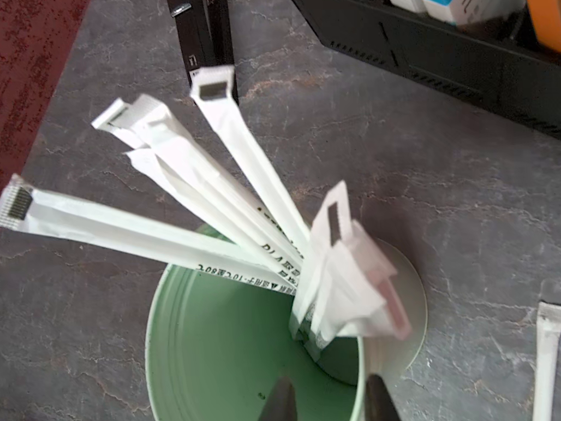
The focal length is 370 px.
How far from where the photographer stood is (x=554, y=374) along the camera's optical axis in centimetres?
21.5

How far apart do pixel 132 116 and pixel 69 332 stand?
397mm

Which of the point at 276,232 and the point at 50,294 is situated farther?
the point at 50,294

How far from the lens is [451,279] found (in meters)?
0.26

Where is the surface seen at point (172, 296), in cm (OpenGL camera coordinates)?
(-4.9, -3.7, -18.6)

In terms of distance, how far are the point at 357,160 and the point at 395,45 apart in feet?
0.30

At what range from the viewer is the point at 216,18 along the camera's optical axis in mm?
391

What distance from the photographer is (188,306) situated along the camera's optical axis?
0.19 m

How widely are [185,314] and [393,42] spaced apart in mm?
206

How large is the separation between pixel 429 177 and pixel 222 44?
245mm

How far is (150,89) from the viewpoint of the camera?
436 millimetres

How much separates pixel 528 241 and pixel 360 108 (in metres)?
0.16

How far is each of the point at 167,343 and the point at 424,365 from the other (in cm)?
17.8

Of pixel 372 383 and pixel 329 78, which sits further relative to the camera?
pixel 329 78

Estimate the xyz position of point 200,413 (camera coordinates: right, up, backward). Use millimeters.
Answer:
(-35, -88, -183)

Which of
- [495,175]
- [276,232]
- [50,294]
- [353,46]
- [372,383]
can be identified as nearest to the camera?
[372,383]

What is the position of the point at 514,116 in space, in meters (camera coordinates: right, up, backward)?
(0.166, 0.062, -0.236)

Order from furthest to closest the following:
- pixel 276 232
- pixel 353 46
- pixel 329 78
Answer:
pixel 329 78
pixel 353 46
pixel 276 232

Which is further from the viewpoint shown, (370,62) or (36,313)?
(36,313)

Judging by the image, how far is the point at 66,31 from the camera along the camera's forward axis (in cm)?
56.9

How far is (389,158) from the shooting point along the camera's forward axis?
288mm

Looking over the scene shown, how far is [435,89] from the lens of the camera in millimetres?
274

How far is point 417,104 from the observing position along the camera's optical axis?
0.28 metres
